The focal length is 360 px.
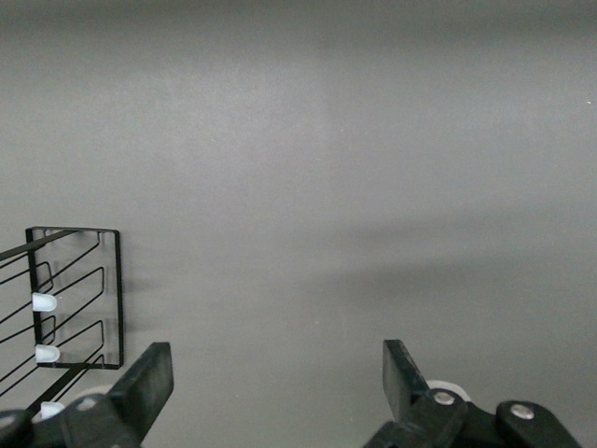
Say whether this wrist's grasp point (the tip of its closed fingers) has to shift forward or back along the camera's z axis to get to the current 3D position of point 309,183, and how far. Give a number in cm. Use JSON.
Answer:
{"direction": "forward", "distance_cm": 35.9}

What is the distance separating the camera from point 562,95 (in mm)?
501

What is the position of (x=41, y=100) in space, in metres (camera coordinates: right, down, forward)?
(-0.364, -0.179, 0.502)

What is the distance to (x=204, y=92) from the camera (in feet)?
1.641

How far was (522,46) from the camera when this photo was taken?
48.9cm

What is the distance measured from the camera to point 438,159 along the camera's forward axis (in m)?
0.517

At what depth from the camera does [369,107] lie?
19.84 inches

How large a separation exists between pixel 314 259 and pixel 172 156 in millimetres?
256

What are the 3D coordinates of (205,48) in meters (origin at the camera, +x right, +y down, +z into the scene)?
(-0.130, -0.245, 0.489)

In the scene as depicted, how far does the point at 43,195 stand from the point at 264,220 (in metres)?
0.326

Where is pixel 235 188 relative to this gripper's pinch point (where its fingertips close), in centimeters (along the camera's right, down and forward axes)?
(-8.5, -12.0, 36.0)

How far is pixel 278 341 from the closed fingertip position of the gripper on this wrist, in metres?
0.420

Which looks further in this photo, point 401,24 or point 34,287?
point 34,287

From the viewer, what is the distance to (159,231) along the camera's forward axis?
53.5 centimetres

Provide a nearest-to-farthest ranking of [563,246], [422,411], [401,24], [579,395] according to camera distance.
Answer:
[422,411], [401,24], [563,246], [579,395]

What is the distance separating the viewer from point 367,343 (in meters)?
0.568

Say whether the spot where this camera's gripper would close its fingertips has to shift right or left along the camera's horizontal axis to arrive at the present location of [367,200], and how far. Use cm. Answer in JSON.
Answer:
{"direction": "right", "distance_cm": 10.7}

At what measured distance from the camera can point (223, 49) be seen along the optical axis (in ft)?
1.607

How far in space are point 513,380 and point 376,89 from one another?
50.6 centimetres

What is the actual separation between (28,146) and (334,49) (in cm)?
45.4

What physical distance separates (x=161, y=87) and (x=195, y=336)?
37.3cm

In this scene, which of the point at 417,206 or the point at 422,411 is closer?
the point at 422,411

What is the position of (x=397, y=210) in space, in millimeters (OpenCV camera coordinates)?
(141, -26, 530)

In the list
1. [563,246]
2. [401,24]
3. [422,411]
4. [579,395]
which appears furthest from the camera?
[579,395]

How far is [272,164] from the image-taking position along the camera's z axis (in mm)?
518

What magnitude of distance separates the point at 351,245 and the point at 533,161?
0.288m

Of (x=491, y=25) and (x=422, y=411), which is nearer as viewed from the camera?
(x=422, y=411)
